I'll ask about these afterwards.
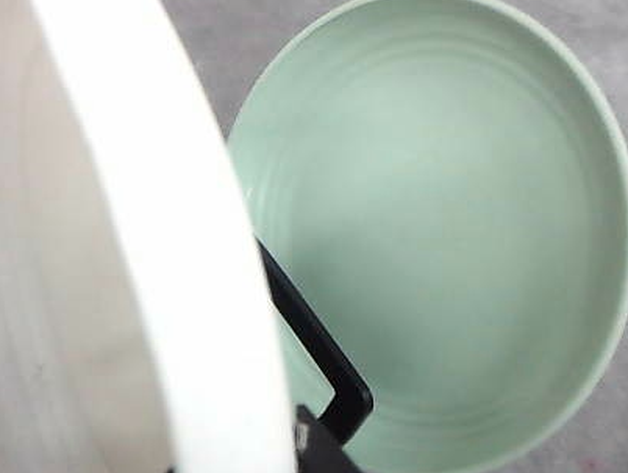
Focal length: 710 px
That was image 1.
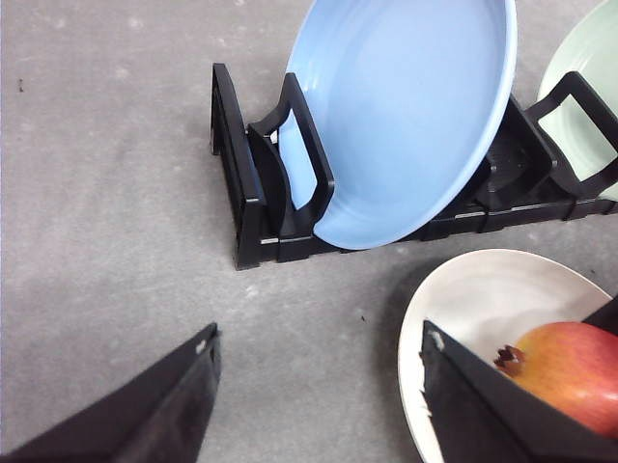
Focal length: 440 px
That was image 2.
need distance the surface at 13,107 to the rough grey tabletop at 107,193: Estimated: 11.3 centimetres.
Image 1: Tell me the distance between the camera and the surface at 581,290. 26.4 centimetres from the camera.
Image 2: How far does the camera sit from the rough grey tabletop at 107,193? 31.9 centimetres, roughly.
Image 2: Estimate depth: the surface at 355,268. Its depth is about 33.2 centimetres.
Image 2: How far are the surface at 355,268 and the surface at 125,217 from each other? roughly 17.1 centimetres
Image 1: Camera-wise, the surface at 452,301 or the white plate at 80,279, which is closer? The white plate at 80,279, by the look of it.
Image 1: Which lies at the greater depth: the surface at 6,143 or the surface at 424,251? The surface at 424,251 is further.
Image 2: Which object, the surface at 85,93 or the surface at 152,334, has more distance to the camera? I'd go with the surface at 85,93.
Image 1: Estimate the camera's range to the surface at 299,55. Depth: 33.2 centimetres.
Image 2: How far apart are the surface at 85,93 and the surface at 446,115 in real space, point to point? Best guess: 29.5 centimetres.
